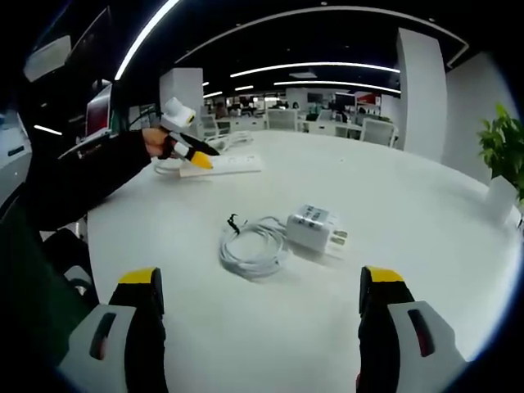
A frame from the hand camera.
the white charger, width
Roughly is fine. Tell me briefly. The white charger is approximately 5 cm in width.
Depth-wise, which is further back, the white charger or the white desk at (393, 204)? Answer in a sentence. Checking the white charger against the white desk, the farther from the camera turns out to be the white desk.
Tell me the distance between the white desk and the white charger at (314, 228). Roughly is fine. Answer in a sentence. In the real scene, the white desk and the white charger are separated by 24 cm, point to point.
